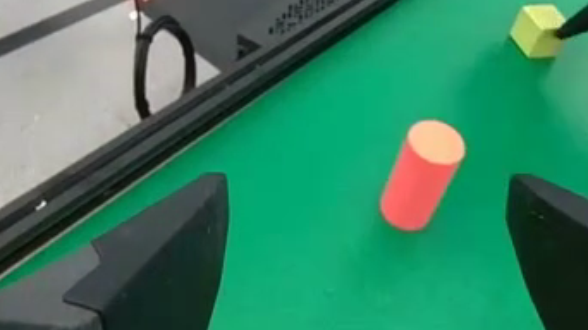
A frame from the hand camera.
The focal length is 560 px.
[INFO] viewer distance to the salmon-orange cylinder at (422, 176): 28.3cm
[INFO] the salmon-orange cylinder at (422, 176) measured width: 2.8cm
